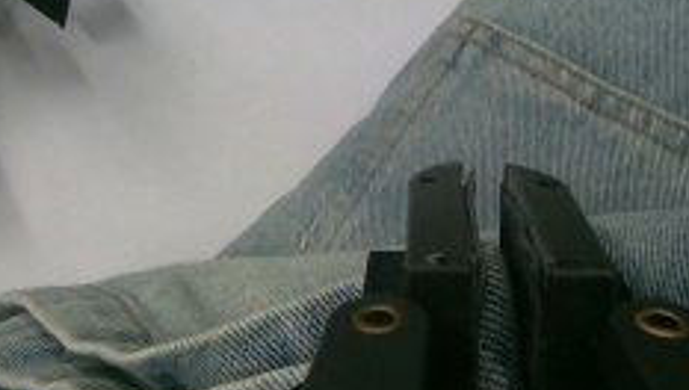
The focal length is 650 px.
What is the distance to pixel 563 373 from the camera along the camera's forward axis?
7.5 centimetres

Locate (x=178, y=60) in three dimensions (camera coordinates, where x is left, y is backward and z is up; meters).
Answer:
(0.073, -0.293, 0.060)

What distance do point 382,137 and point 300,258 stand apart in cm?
4.2

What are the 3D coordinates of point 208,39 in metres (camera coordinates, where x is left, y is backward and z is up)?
(0.061, -0.297, 0.071)

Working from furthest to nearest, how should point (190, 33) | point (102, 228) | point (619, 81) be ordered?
point (190, 33) > point (102, 228) > point (619, 81)

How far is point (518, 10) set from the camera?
179mm

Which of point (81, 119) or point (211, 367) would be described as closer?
point (211, 367)

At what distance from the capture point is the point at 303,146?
24.8cm

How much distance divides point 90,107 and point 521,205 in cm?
24.1

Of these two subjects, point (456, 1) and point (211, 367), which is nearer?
point (211, 367)

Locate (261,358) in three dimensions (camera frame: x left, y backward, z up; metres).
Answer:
(0.015, -0.124, -0.031)

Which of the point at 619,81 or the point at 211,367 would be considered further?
the point at 619,81

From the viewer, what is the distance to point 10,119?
0.295 meters

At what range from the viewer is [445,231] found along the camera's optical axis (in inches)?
3.39

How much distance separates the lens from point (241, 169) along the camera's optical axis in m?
0.250

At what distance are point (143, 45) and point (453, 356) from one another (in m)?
0.264

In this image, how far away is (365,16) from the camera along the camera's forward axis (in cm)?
28.2

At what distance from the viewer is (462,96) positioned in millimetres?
177

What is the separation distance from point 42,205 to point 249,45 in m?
0.105

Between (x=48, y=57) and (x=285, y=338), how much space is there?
0.813 ft

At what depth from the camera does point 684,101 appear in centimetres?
15.5

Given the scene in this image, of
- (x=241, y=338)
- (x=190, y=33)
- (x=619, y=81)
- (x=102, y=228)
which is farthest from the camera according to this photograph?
(x=190, y=33)

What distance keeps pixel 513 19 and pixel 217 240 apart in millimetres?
126
